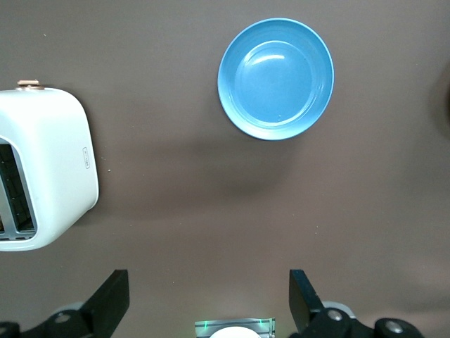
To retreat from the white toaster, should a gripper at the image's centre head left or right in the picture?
right
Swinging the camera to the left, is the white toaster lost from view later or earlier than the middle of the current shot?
later
